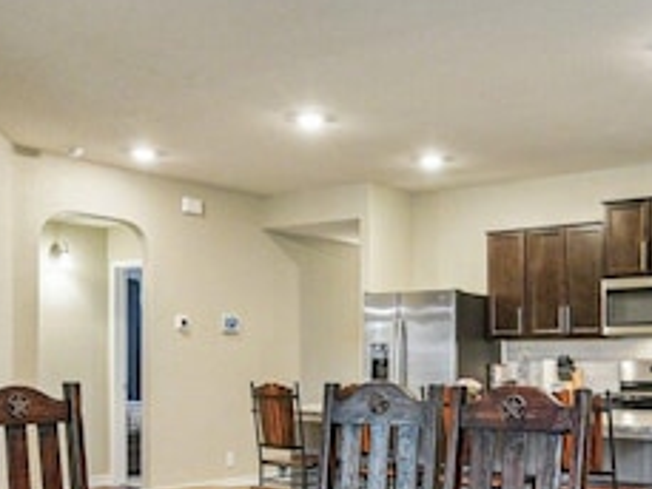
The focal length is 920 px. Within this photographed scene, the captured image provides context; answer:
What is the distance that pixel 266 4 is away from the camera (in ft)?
13.3

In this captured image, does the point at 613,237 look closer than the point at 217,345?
Yes

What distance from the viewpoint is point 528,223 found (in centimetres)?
764

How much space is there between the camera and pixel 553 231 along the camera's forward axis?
7.14 meters

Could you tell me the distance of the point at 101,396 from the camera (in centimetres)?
845

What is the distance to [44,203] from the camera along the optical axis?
6887mm

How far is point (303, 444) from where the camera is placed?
18.2ft

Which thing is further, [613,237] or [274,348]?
[274,348]

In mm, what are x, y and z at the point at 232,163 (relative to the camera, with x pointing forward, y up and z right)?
(7168, 577, -681)

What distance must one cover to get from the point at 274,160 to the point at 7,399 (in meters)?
4.47

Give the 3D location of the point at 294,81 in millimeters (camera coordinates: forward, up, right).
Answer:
(5100, 846, -147)

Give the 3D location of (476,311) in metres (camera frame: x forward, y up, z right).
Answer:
(7.40, -0.56, 1.24)

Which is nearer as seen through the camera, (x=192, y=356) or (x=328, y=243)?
(x=192, y=356)

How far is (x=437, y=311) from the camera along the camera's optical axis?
7.18 m

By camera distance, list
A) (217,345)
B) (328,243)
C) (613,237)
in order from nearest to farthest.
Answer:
(613,237)
(217,345)
(328,243)

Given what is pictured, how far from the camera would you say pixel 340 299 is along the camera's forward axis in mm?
9507

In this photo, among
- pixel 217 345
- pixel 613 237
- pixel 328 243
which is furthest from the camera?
pixel 328 243

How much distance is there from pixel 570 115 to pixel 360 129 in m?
1.35

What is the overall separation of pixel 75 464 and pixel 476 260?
550 centimetres

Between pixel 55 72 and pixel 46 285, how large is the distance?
3646 mm

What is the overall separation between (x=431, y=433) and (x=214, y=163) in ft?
15.9

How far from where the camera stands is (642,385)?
6706 mm

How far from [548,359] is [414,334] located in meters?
1.13
